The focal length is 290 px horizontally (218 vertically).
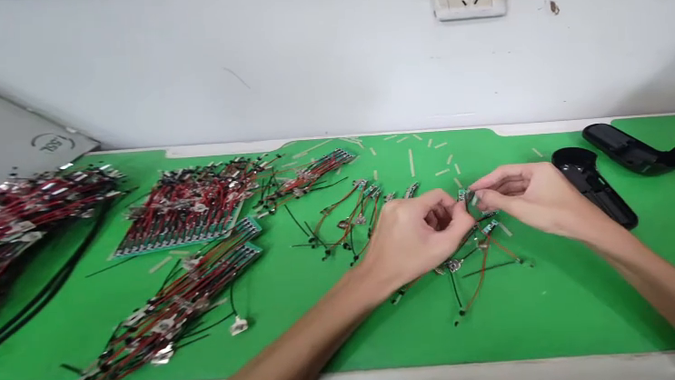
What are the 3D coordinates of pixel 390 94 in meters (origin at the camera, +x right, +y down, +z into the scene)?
(0.067, -0.188, 0.423)

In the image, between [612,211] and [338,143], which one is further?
[338,143]

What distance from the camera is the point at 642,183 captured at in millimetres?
265

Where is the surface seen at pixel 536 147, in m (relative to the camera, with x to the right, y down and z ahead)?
(0.279, -0.070, 0.359)

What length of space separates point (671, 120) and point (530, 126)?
31.8 centimetres

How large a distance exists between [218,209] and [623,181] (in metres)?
0.530

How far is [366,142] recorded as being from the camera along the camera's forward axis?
1.601 ft

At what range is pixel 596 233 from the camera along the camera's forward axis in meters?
0.190

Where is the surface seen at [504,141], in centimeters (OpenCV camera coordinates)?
(23.9, -8.6, 38.4)

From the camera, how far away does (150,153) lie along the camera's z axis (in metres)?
0.657

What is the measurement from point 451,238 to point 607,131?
311mm

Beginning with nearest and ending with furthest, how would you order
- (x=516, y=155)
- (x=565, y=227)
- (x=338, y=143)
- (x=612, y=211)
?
1. (x=565, y=227)
2. (x=612, y=211)
3. (x=516, y=155)
4. (x=338, y=143)

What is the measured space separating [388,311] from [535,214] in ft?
0.611

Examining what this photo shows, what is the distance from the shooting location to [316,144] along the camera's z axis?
1.727 ft

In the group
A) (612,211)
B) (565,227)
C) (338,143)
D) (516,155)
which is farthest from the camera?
(338,143)

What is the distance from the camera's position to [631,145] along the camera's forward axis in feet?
0.915

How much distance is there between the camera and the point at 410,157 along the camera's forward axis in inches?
17.00

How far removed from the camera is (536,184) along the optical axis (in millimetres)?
227

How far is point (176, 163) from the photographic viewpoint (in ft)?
1.971

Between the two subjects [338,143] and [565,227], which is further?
[338,143]

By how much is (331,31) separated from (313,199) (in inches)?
11.43

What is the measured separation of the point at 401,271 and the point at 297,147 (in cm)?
34.3
